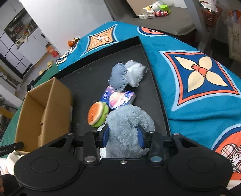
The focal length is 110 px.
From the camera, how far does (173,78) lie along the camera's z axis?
23.9 cm

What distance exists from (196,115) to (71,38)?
1.582 m

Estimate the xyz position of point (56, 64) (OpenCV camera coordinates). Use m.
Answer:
(-0.375, -0.194, 0.523)

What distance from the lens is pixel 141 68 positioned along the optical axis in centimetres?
25.3

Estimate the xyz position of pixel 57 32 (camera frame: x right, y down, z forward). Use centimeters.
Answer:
(-83.9, -85.2, 105.4)

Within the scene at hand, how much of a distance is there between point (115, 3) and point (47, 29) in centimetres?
103.0

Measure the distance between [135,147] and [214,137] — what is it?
0.165 m

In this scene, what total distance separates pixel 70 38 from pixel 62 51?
0.211 m

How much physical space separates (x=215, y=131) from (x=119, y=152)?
0.188 meters

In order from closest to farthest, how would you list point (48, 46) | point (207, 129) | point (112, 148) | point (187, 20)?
point (112, 148) → point (207, 129) → point (187, 20) → point (48, 46)

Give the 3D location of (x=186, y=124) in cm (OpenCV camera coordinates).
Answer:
(12.1, 4.8, 19.0)

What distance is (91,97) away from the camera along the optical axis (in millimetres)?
301

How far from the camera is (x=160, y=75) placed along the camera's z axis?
9.99 inches

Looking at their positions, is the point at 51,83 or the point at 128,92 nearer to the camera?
the point at 128,92

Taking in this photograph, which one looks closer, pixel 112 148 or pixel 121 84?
pixel 112 148

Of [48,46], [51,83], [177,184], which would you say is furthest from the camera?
[48,46]

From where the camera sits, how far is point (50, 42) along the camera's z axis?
1.103 m

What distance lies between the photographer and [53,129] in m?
0.217

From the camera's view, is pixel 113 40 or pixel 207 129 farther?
pixel 113 40

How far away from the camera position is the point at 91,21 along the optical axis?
1227mm

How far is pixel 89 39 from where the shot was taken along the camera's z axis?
50.8 centimetres

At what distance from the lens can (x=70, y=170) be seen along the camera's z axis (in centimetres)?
4.3

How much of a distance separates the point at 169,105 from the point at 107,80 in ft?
0.587
